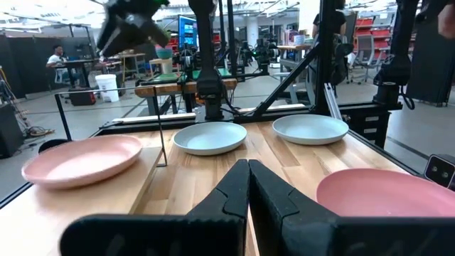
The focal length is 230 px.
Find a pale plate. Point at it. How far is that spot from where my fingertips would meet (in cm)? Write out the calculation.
Where the fingertips would meet: pixel (250, 170), depth ≈ 11.0 cm
Pale plate: pixel (303, 129), depth ≈ 65.0 cm
Ahead = object depth - fingertip depth = 65.0 - 11.0 = 54.0 cm
Right of the fingertips ≈ 20.2 cm
Down from the fingertips ≈ -2.1 cm
Straight-line distance = √(ahead² + right² + down²) = √(54.0² + 20.2² + (-2.1)²) = 57.7 cm
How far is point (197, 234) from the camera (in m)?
0.034
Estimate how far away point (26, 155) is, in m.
2.640
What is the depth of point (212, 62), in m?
0.689
